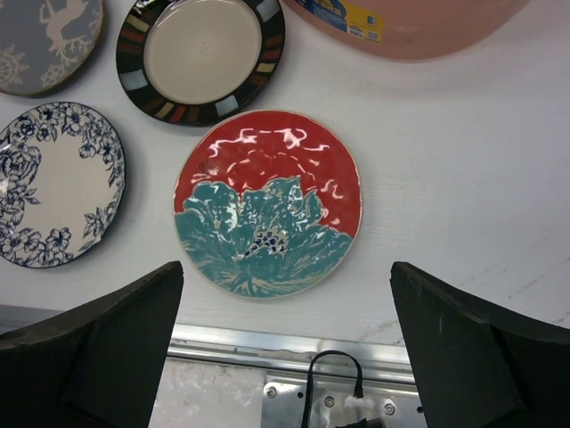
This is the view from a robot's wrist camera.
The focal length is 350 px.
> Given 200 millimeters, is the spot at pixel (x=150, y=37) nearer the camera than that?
Nope.
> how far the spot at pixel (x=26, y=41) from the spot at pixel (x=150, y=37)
200 millimeters.
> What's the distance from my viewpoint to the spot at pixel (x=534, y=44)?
395 millimeters.
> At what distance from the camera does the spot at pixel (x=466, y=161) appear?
384 millimeters.
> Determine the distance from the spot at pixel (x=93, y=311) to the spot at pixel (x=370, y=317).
325 millimeters.
